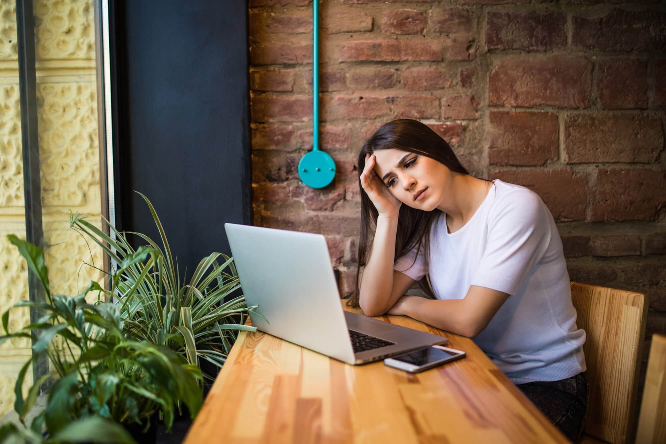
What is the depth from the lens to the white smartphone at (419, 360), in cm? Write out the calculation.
Edge pixels: (384, 363), (465, 353)
True span parallel to the image plane: about 16.8 cm
Apparent span = sqrt((465 - 384)^2 + (363 - 353)^2) = 82 px
Focal length: about 470 px
Depth = focal length * true span / apparent span = 470 * 16.8 / 82 = 96.3 cm
